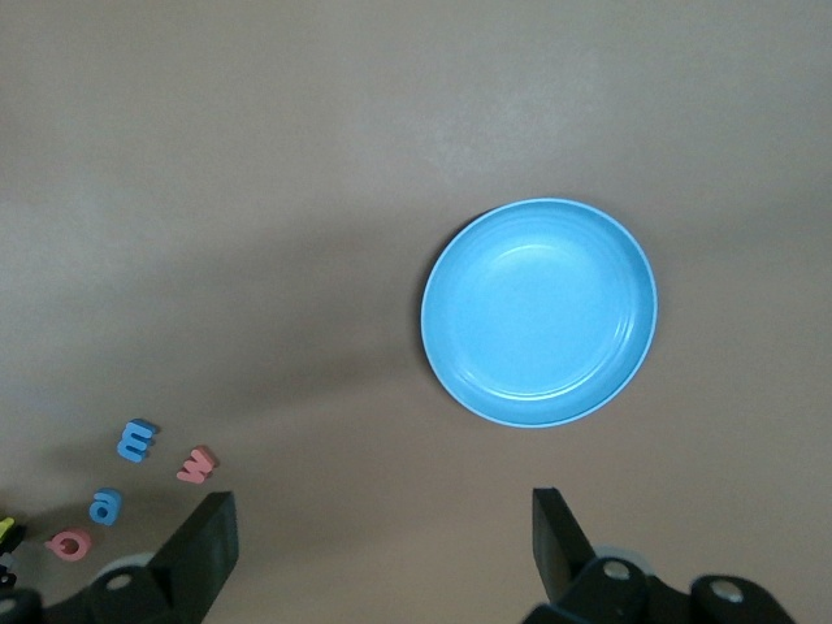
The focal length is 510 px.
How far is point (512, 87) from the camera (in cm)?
39.9
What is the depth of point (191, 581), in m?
0.120
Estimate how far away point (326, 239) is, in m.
0.424
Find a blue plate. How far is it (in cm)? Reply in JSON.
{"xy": [541, 302], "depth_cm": 43.7}
